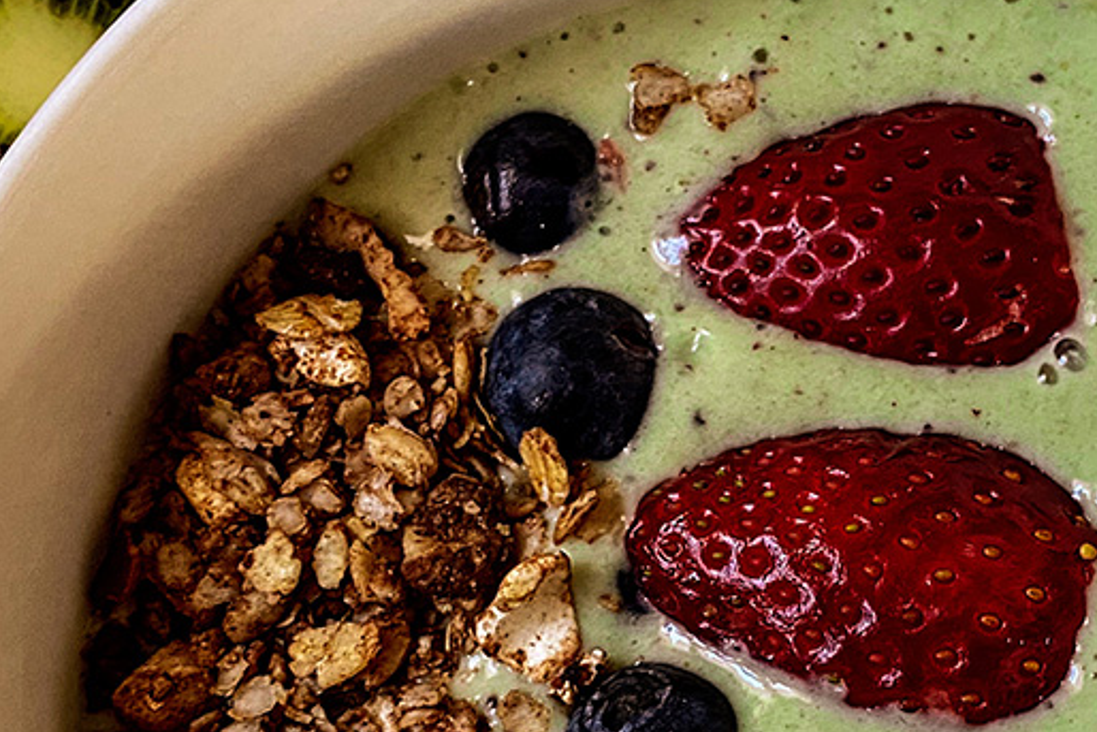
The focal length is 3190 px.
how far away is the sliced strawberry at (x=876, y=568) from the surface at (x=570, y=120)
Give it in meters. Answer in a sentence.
Taking depth into account, the surface at (x=570, y=120) and the sliced strawberry at (x=876, y=568) are 0.046 meters apart.
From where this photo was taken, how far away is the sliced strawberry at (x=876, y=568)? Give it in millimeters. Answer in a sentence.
Seen from the camera, the sliced strawberry at (x=876, y=568) lies at a depth of 248 millimeters.
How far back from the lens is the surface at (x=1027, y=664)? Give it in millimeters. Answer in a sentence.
In this image, the depth of the surface at (x=1027, y=664) is roughly 253 millimeters.
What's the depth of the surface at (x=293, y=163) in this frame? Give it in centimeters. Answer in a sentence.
From the lens, the surface at (x=293, y=163) is about 25.9 centimeters away.
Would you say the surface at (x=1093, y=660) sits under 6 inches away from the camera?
No
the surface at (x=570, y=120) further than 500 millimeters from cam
No
